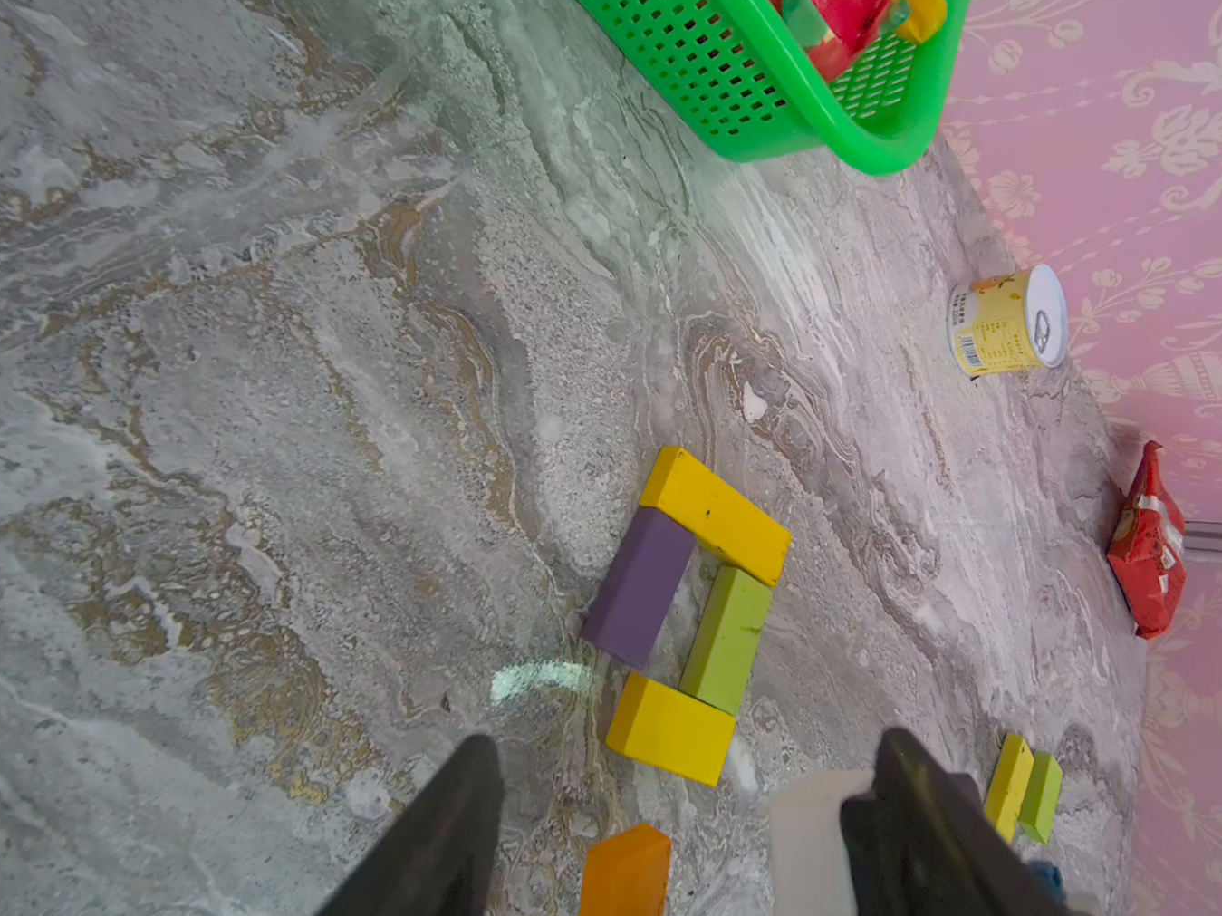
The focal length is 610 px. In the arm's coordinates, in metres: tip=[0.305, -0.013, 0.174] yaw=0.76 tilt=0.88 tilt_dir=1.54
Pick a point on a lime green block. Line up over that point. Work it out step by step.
Lime green block: pixel (726, 636)
Spot straight below the gripper: (392, 606)
Gap right in the picture ~ 0.149 m
Gap up in the picture ~ -0.029 m
Picture right, in the arm's axes = (cos(yaw), sin(yaw)) = (cos(0.76), sin(0.76)) = (0.725, 0.689)
Picture up, in the arm's axes = (-sin(yaw), cos(yaw)) = (-0.689, 0.725)
Move = gap right * picture right + gap up * picture up = 0.149 * (0.725, 0.689) + (-0.029) * (-0.689, 0.725) = (0.128, 0.082) m
Goal = tip + move = (0.305, -0.013) + (0.128, 0.082) = (0.433, 0.069) m
Distance to move = sqrt(0.128**2 + 0.082**2) = 0.152 m
Lined up before the move (within 0.02 m)? 0.152 >= 0.02, so no
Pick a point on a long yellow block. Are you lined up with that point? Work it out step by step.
Long yellow block: pixel (716, 515)
Spot straight below the gripper: (392, 606)
Gap right in the picture ~ 0.143 m
Gap up in the picture ~ 0.026 m
Picture right, in the arm's axes = (cos(yaw), sin(yaw)) = (cos(0.76), sin(0.76)) = (0.725, 0.689)
Picture up, in the arm's axes = (-sin(yaw), cos(yaw)) = (-0.689, 0.725)
Move = gap right * picture right + gap up * picture up = 0.143 * (0.725, 0.689) + 0.026 * (-0.689, 0.725) = (0.086, 0.117) m
Goal = tip + move = (0.305, -0.013) + (0.086, 0.117) = (0.391, 0.104) m
Distance to move = sqrt(0.086**2 + 0.117**2) = 0.145 m
Lined up (within 0.02 m)? 0.145 >= 0.02, so no
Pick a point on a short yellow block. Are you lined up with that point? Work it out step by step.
Short yellow block: pixel (668, 727)
Spot straight below the gripper: (392, 606)
Gap right in the picture ~ 0.114 m
Gap up in the picture ~ -0.061 m
Picture right, in the arm's axes = (cos(yaw), sin(yaw)) = (cos(0.76), sin(0.76)) = (0.725, 0.689)
Picture up, in the arm's axes = (-sin(yaw), cos(yaw)) = (-0.689, 0.725)
Move = gap right * picture right + gap up * picture up = 0.114 * (0.725, 0.689) + (-0.061) * (-0.689, 0.725) = (0.125, 0.034) m
Goal = tip + move = (0.305, -0.013) + (0.125, 0.034) = (0.430, 0.021) m
Distance to move = sqrt(0.125**2 + 0.034**2) = 0.130 m
Lined up (within 0.02 m)? 0.130 >= 0.02, so no
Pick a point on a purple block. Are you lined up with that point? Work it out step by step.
Purple block: pixel (639, 586)
Spot straight below the gripper: (392, 606)
Gap right in the picture ~ 0.096 m
Gap up in the picture ~ -0.002 m
Picture right, in the arm's axes = (cos(yaw), sin(yaw)) = (cos(0.76), sin(0.76)) = (0.725, 0.689)
Picture up, in the arm's axes = (-sin(yaw), cos(yaw)) = (-0.689, 0.725)
Move = gap right * picture right + gap up * picture up = 0.096 * (0.725, 0.689) + (-0.002) * (-0.689, 0.725) = (0.071, 0.065) m
Goal = tip + move = (0.305, -0.013) + (0.071, 0.065) = (0.376, 0.052) m
Distance to move = sqrt(0.071**2 + 0.065**2) = 0.096 m
Lined up (within 0.02 m)? 0.096 >= 0.02, so no
